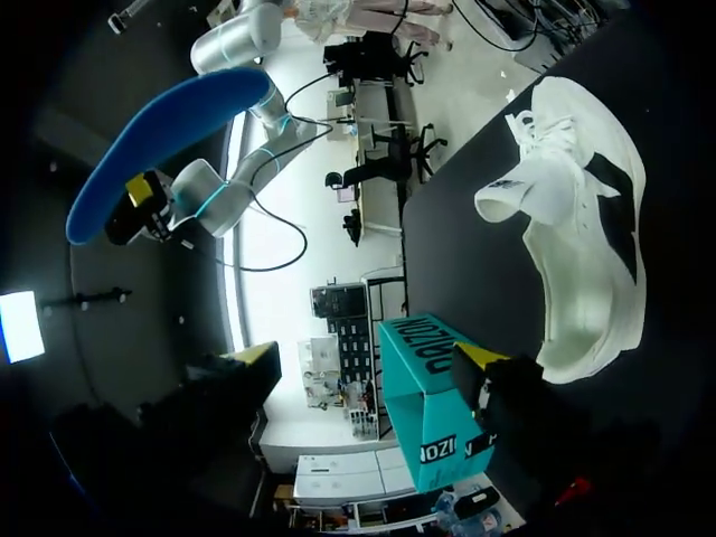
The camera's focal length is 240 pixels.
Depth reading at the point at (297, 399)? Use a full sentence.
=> The point at (297, 399) sits 3.14 m from the camera.
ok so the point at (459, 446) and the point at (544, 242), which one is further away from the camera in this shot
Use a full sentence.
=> In this photo, of the point at (459, 446) and the point at (544, 242), the more distant one is the point at (459, 446).
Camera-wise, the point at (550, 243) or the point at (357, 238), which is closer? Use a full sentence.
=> Looking at the point at (550, 243) and the point at (357, 238), the camera sits closer to the point at (550, 243).
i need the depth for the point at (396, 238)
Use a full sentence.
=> As far as I can tell, the point at (396, 238) is 3.15 m from the camera.
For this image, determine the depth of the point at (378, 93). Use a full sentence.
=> Along the camera's viewing axis, the point at (378, 93) is 3.04 m out.
